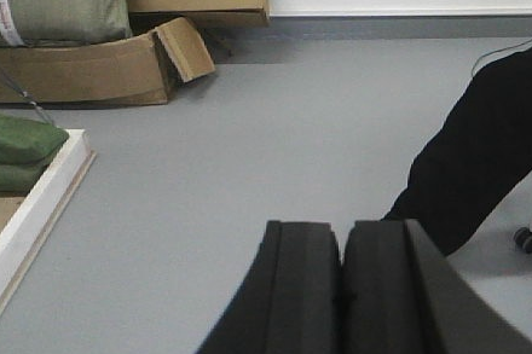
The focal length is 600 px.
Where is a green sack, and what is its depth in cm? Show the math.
Position in the image: (5, 152)
Endpoints: (11, 117), (11, 191)
Span in pixels = 191 - 117 = 74 px
Actual span ~ 19.0 cm
Depth = focal length * actual span / span in pixels = 600 * 19.0 / 74 = 154.1 cm
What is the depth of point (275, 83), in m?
2.15
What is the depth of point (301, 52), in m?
2.39
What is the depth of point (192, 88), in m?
2.12
